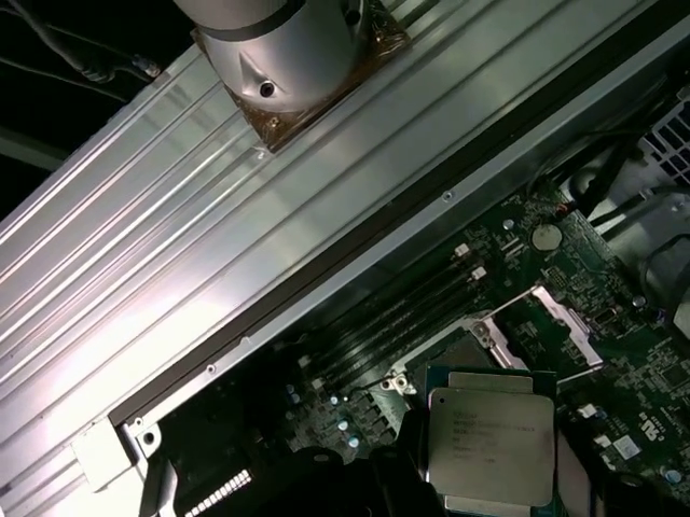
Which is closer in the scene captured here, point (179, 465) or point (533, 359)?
point (179, 465)

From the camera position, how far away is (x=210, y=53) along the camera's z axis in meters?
0.344

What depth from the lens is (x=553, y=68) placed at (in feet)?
1.035

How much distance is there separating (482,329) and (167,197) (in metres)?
0.317

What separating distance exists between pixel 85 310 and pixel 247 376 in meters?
0.223

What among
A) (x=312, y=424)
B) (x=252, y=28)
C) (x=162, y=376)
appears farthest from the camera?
(x=312, y=424)

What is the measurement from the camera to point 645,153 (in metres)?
0.299

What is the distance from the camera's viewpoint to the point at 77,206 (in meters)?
0.458

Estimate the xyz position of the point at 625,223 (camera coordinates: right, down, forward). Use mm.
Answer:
(202, -31, 302)

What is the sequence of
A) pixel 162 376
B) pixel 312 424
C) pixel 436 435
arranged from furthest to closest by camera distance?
pixel 312 424, pixel 162 376, pixel 436 435

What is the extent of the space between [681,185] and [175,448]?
364mm

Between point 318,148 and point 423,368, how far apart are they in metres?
0.205

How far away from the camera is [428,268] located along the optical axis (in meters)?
0.326

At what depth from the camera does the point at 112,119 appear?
0.452 meters

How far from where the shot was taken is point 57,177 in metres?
0.472

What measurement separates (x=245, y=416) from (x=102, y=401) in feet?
0.631

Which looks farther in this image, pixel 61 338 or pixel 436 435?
pixel 61 338

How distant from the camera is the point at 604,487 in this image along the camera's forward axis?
0.364 ft

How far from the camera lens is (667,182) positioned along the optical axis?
29.5cm

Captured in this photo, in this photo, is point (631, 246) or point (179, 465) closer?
point (179, 465)

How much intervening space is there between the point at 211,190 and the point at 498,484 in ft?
1.129

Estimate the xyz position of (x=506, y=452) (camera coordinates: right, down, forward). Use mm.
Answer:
(60, 68, 155)

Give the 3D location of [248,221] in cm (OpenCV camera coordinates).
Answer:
(-8.6, -4.1, 39.0)
